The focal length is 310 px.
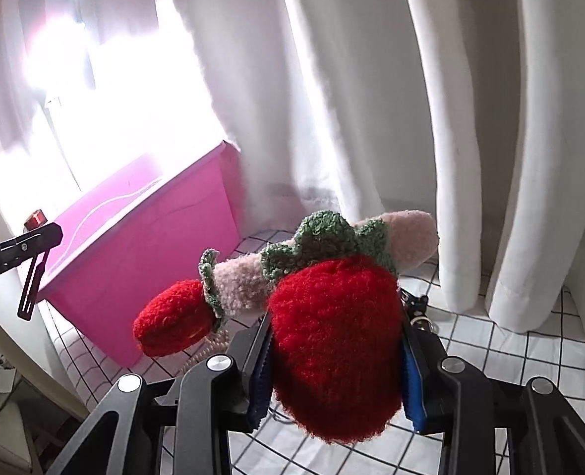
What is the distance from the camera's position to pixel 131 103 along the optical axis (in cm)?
49.0

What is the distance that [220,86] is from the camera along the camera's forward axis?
0.40 m

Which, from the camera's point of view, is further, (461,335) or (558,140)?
(461,335)

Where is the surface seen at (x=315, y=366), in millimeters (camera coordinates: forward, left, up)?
(85, -6, -38)

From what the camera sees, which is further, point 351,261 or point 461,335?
point 461,335

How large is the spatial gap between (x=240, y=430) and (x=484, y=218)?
35.2 centimetres

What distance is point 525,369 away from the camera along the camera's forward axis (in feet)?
0.76

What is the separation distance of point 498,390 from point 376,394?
0.04 meters

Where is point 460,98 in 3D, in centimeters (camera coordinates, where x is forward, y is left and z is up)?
(18.8, -12.4, 10.7)

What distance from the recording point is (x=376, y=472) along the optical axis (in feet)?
0.68

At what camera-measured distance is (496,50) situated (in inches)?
7.95

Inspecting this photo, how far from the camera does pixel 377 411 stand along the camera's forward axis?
0.08m

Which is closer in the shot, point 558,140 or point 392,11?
point 558,140

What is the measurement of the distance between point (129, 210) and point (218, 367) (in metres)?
0.30

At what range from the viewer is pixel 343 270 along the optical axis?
0.344ft

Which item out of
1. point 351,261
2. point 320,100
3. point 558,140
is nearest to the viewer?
point 351,261

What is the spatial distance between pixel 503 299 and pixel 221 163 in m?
0.43

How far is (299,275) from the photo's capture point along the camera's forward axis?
0.356 feet

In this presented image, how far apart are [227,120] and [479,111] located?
33.8 cm

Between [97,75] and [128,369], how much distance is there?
619 millimetres

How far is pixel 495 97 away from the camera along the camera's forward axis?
0.23 m

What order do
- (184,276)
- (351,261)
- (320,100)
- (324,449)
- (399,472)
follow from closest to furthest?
(351,261), (399,472), (324,449), (320,100), (184,276)

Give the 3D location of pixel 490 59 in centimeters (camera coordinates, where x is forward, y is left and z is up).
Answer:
(21.2, -18.5, 17.6)
